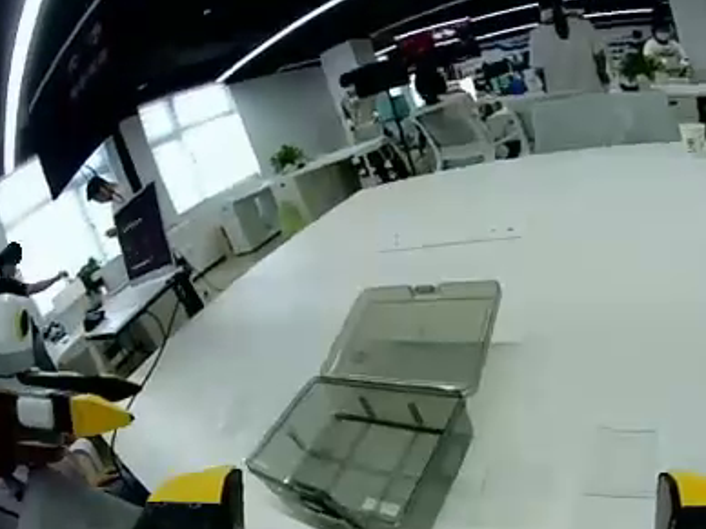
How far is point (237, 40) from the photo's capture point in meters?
4.288

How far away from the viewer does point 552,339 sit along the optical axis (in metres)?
0.337

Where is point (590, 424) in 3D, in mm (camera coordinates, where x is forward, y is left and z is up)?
(230, -176, -121)

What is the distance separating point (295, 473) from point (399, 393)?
129mm

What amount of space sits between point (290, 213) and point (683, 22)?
4802 mm

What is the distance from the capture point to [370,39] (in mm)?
5788

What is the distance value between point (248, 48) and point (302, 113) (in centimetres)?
168.6

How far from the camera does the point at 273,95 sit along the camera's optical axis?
18.901ft

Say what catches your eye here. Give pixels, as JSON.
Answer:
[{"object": "clear grey plastic compartment box", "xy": [366, 457]}]

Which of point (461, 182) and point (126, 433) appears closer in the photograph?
point (126, 433)

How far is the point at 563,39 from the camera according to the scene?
1844mm

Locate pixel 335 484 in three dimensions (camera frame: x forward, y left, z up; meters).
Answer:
(0.288, 0.023, -0.184)

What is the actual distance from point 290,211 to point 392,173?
133.0 centimetres

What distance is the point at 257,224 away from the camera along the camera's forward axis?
16.130ft

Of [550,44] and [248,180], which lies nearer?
[550,44]

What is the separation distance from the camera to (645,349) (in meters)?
0.263

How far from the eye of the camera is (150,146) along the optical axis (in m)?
4.402

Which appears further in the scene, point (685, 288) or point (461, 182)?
point (461, 182)
